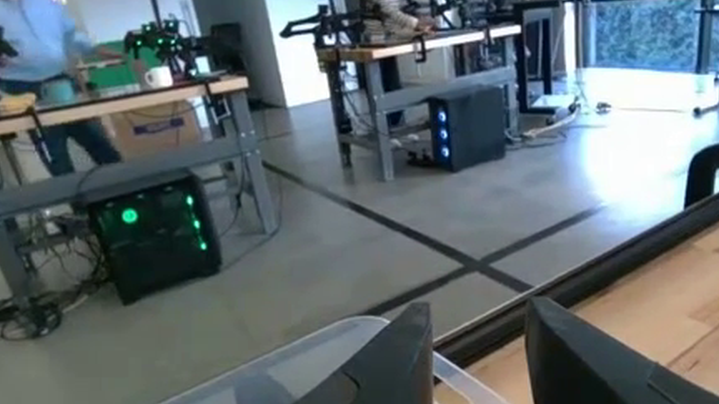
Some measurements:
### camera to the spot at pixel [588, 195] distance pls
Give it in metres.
Maybe 2.895 metres.

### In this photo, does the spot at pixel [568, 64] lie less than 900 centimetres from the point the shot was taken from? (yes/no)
yes

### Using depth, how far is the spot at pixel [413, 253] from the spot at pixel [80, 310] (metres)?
Around 1.528 metres, point to point.

